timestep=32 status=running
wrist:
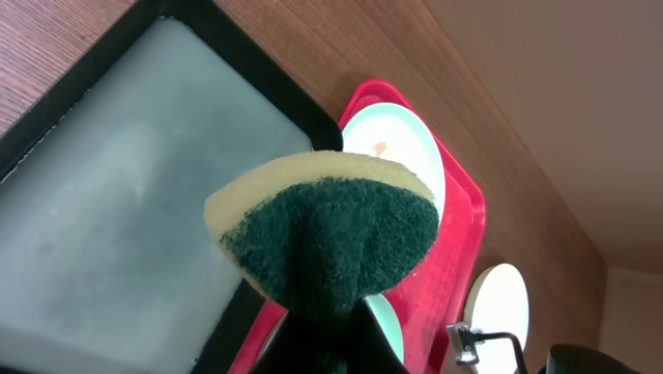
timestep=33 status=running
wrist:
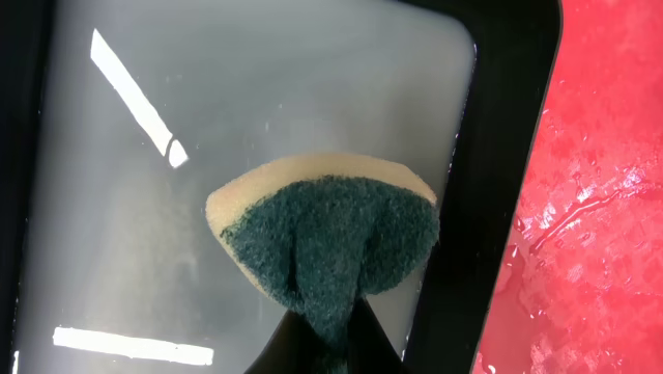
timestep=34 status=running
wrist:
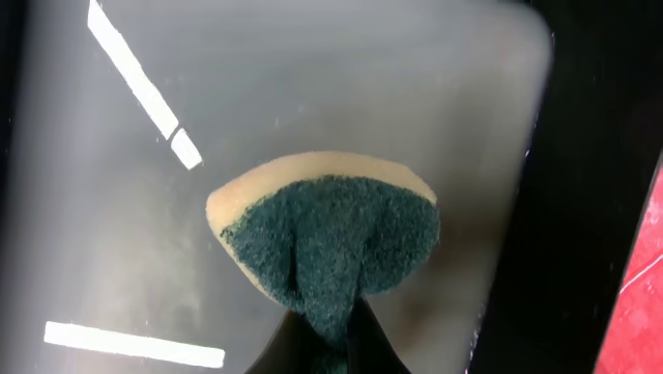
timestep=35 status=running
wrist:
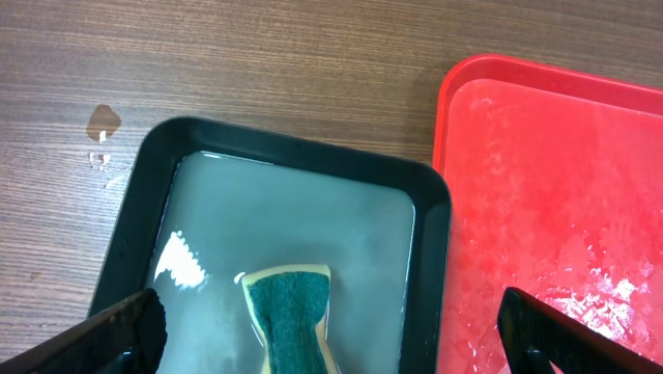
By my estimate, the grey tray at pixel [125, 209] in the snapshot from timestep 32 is 9.3 inches from the camera.
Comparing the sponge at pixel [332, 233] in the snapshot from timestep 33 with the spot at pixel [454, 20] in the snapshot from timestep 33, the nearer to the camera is the sponge at pixel [332, 233] in the snapshot from timestep 33.
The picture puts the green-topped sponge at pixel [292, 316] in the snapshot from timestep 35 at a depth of 7.5 inches.
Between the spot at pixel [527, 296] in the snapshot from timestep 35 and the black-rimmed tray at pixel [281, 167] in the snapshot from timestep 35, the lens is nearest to the spot at pixel [527, 296] in the snapshot from timestep 35.
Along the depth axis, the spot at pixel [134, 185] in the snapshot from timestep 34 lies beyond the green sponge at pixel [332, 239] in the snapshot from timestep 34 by 1.5 inches.
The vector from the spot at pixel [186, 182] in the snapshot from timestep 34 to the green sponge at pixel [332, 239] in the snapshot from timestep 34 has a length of 2.6 inches.
